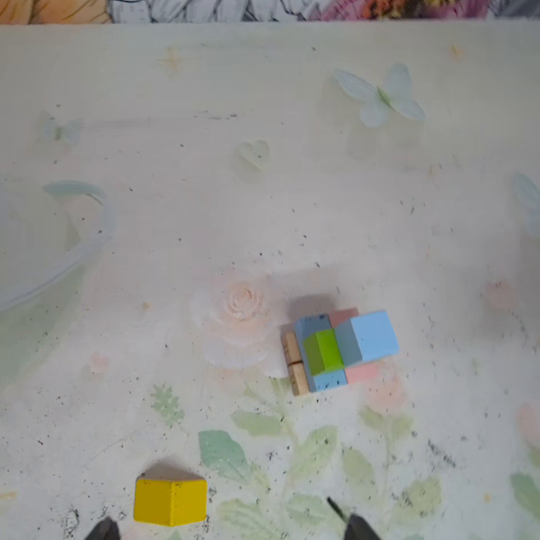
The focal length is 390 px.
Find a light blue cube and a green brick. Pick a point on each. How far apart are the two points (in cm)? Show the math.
Light blue cube: at (367, 338), depth ~ 27.3 cm
Green brick: at (321, 345), depth ~ 29.8 cm
Gap in the image plane ~ 2.7 cm
Depth gap = 29.8 - 27.3 = 2.5 cm
Total distance = sqrt(gap in the image plane**2 + depth gap**2) = sqrt(2.7**2 + 2.5**2) = 3.7 cm
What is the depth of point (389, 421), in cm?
35.4
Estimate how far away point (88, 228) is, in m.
0.356
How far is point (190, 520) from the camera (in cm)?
28.6
